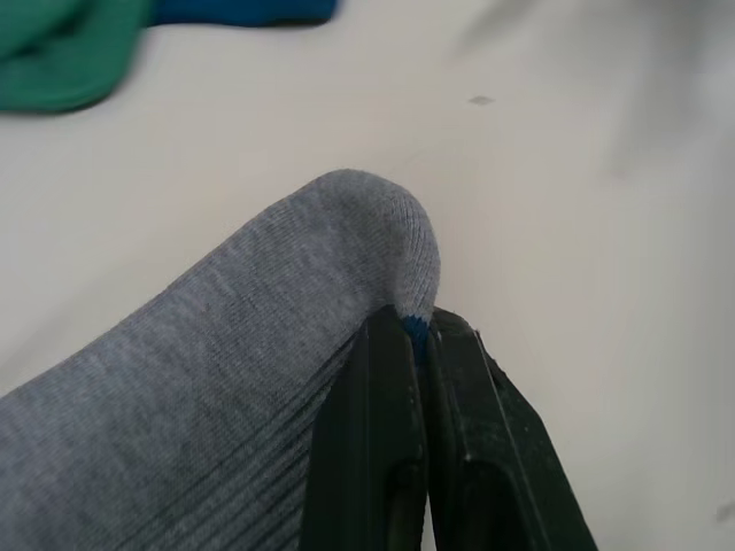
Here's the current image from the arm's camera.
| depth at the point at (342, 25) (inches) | 8.4 |
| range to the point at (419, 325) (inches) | 3.2 |
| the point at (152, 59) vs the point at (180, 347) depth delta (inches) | 3.6 |
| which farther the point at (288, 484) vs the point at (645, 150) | point at (645, 150) |
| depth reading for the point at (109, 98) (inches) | 6.7 |
